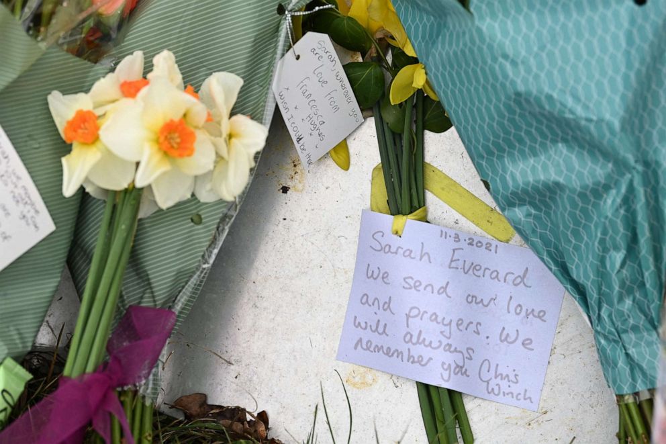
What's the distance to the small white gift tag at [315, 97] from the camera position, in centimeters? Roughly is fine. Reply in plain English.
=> Looking through the camera, the small white gift tag at [315, 97] is about 60 centimeters away.
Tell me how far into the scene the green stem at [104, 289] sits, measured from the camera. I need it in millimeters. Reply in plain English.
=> The range from the camera to the green stem at [104, 289] is 504 millimeters.
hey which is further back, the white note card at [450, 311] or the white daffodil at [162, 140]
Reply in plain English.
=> From the camera's viewpoint, the farther of the white note card at [450, 311] and the white daffodil at [162, 140] is the white note card.
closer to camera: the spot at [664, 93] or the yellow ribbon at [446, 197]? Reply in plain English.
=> Checking the spot at [664, 93] against the yellow ribbon at [446, 197], the one with less depth is the spot at [664, 93].
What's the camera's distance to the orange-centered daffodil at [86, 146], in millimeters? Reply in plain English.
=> The orange-centered daffodil at [86, 146] appears at a camera distance of 486 millimeters.
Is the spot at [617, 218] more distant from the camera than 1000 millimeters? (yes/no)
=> No.
